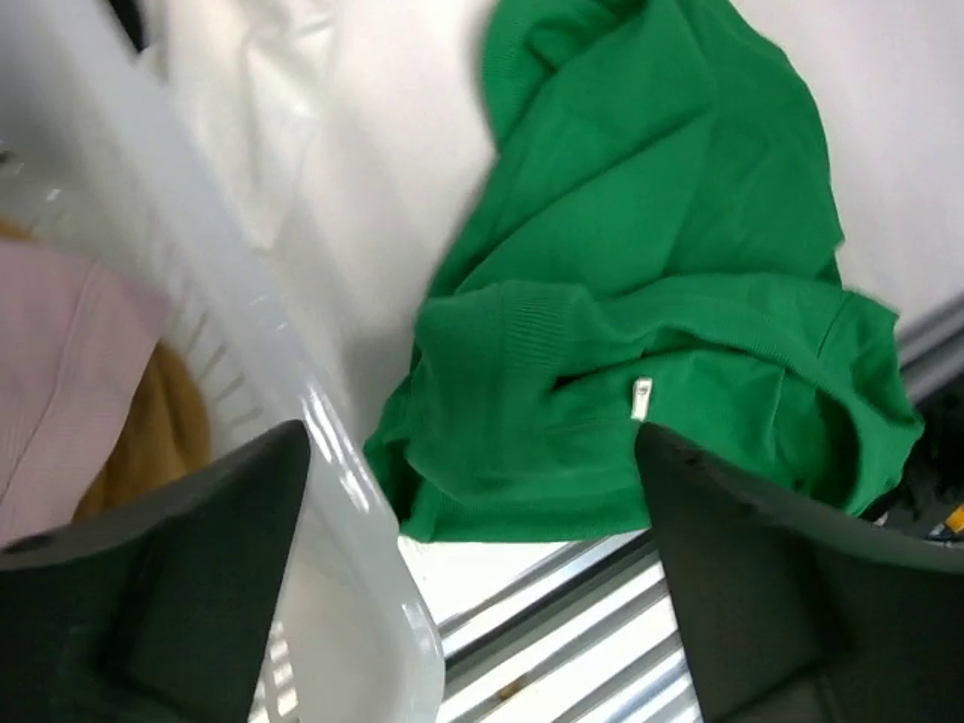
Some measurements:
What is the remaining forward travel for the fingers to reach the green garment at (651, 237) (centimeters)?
15.4
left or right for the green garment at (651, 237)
right
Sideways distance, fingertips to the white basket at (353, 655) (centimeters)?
4.1 to the left
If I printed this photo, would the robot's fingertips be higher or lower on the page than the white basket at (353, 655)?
higher
